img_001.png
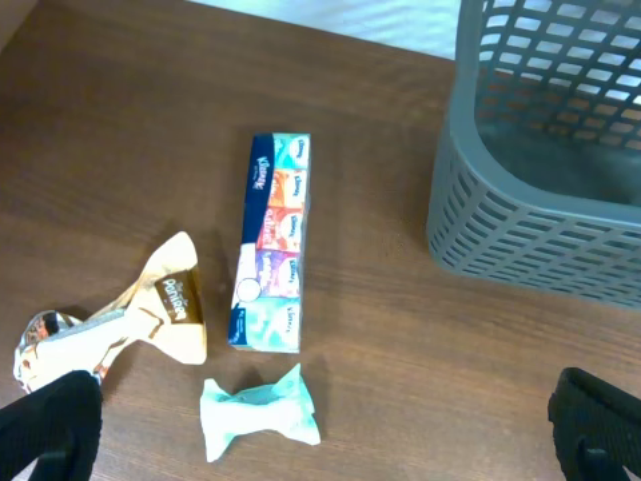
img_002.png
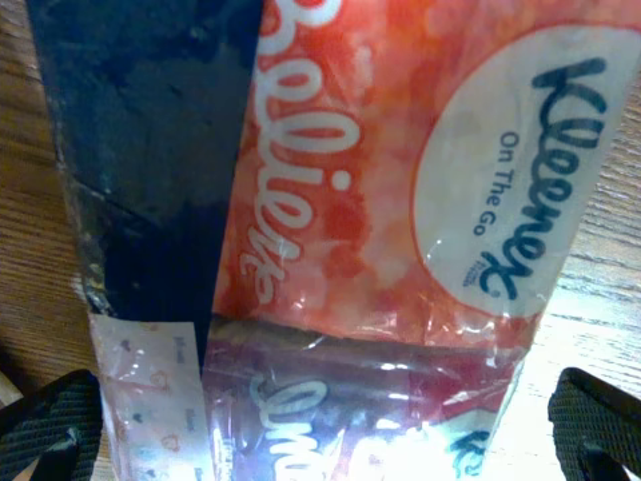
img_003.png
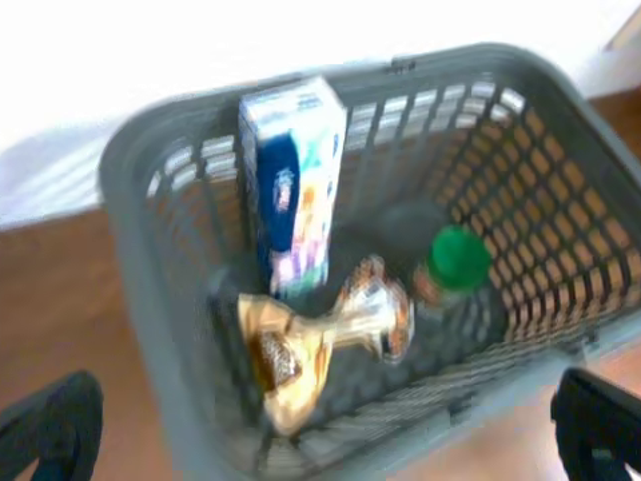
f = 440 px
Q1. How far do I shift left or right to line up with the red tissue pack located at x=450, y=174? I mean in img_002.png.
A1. 1.4 centimetres to the right

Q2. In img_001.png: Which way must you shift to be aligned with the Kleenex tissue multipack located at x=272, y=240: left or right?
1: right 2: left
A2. 2

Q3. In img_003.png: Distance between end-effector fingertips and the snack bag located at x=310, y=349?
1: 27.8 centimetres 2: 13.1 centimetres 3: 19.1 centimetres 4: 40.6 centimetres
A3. 4

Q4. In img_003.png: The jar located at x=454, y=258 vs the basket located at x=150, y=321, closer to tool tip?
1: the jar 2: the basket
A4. 2

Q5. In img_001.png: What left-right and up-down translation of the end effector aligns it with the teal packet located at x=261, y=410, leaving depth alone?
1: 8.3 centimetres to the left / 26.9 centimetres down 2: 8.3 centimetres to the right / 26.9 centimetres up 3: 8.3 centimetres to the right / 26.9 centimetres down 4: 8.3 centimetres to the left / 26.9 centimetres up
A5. 1

